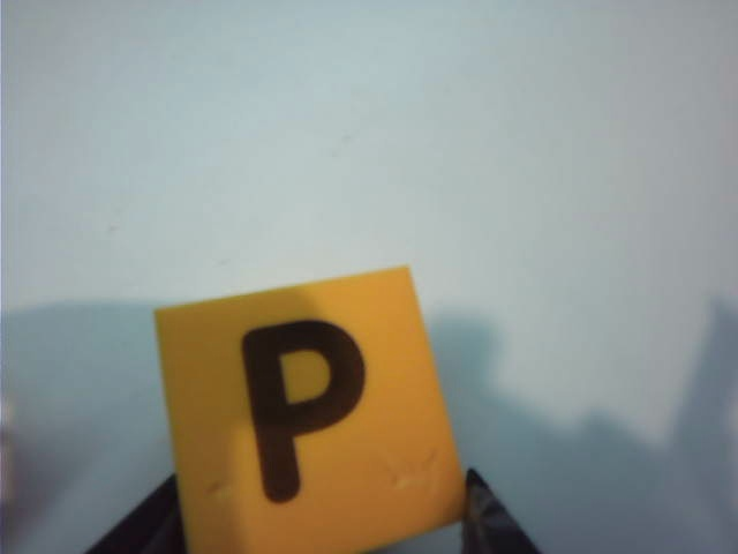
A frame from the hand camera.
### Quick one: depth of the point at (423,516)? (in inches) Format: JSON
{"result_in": 3.6}

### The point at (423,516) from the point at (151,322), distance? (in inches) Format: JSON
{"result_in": 3.9}

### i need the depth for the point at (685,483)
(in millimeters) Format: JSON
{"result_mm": 178}

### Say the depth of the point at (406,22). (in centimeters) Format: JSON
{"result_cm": 19.0}

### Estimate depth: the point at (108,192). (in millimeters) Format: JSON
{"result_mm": 157}

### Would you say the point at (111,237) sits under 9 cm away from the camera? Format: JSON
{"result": false}

